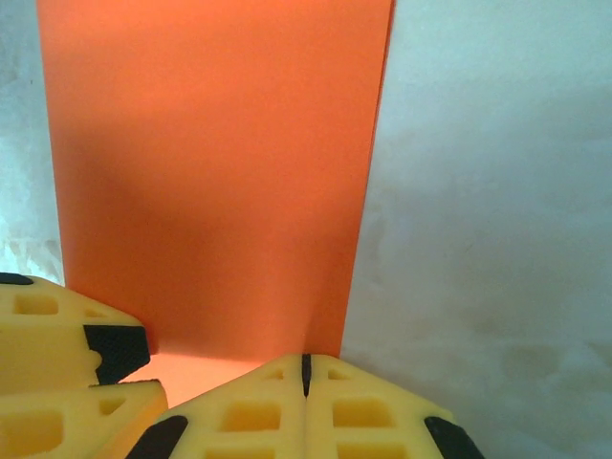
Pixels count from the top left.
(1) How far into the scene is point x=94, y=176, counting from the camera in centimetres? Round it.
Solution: 12 cm
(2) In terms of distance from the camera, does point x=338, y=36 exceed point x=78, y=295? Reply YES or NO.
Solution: NO
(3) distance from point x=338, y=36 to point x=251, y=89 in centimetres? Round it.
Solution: 2 cm
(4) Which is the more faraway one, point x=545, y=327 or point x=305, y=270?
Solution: point x=305, y=270
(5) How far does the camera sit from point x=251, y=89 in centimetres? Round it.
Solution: 9 cm
